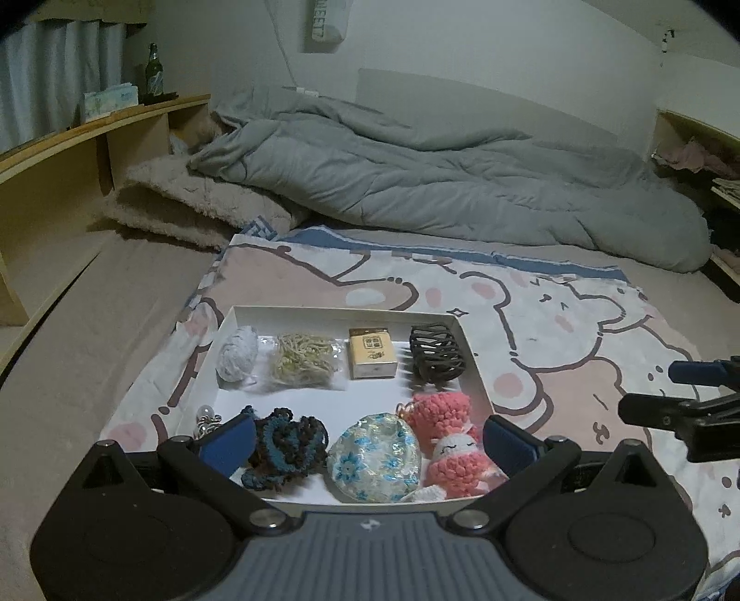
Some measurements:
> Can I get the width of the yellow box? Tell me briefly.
I'd say 5.7 cm.
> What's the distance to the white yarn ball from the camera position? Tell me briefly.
About 38.3 cm from the camera.
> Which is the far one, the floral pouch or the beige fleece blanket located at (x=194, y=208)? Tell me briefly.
I think the beige fleece blanket.
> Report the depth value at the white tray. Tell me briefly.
The white tray sits about 46.5 cm away.
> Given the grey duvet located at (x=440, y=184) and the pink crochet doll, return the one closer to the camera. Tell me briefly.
The pink crochet doll, by the look of it.
